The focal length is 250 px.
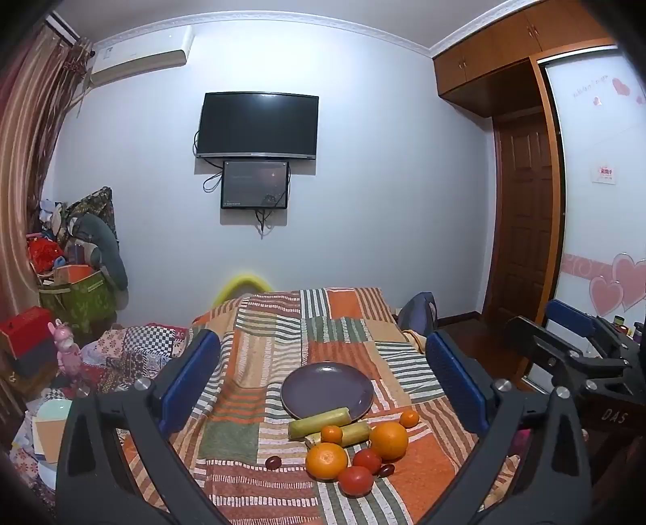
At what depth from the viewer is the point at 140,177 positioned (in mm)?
1201

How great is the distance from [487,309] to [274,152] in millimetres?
2264

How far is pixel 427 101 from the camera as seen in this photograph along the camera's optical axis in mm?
1599

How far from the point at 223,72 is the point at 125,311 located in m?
1.776

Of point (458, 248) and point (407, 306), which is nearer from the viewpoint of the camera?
point (407, 306)

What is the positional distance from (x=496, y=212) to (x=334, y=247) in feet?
5.227

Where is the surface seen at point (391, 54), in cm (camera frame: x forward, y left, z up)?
(143.6, -54.9, 167.2)

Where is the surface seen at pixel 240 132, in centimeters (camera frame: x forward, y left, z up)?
(126.5, 49.3, 75.4)

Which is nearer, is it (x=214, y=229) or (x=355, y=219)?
(x=214, y=229)

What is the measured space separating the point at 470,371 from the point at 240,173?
4.760ft

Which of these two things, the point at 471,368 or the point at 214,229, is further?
the point at 214,229

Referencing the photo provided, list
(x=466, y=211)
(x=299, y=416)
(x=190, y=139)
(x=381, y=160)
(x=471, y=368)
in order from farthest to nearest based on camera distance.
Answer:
(x=466, y=211), (x=381, y=160), (x=190, y=139), (x=299, y=416), (x=471, y=368)

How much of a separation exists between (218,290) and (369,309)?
3.394 feet

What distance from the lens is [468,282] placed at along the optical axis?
6.717 ft

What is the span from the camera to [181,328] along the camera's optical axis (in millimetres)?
868

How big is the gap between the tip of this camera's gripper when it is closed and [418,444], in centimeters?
37.4

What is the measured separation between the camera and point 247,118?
1258 mm

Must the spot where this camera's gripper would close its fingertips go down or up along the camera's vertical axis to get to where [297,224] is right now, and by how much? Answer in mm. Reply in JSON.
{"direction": "up", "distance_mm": 262}

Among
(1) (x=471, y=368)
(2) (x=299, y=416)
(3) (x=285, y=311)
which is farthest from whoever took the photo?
(3) (x=285, y=311)

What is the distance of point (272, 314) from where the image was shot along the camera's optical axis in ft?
2.470

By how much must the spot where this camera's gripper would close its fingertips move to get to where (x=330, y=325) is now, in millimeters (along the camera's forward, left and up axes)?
(633, -21, -170)

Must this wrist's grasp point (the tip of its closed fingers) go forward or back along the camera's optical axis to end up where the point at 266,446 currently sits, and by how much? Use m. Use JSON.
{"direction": "forward", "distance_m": 0.198}

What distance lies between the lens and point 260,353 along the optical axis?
1.999 ft

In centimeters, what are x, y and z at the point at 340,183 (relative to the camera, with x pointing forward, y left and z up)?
(155.7, -10.7, 49.7)

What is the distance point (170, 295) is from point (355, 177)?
1448 millimetres

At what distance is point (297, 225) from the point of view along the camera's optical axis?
1.539 m

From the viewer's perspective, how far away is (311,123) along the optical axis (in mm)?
1365
